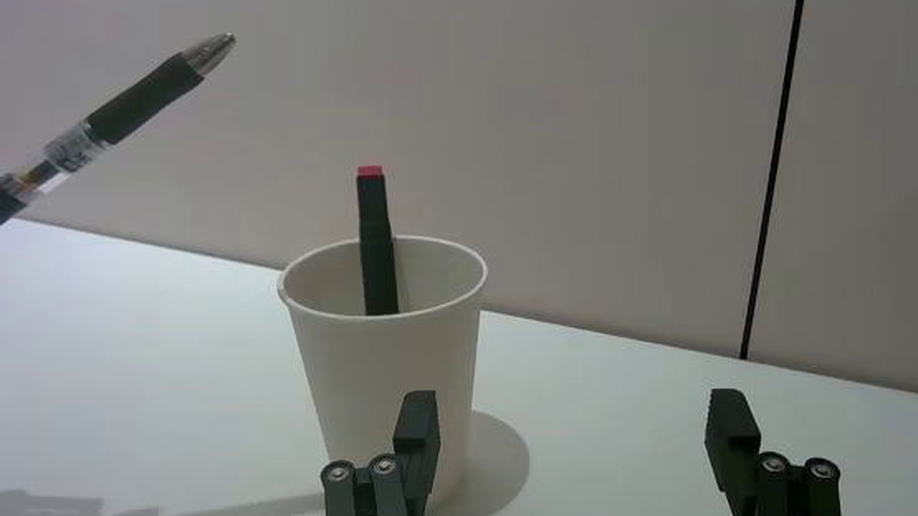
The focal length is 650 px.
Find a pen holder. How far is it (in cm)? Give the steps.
Location: (386, 354)
Edges: (302, 358), (473, 376)
Size in pixels = sqrt((473 - 302)^2 + (376 - 358)^2) = 172 px
Physical size ≈ 7.1 cm
Depth = focal length * physical size / size in pixels = 650 * 7.1 / 172 = 26.8 cm
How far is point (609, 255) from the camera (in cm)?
45.2
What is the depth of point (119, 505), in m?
0.30
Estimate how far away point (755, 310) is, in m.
0.43
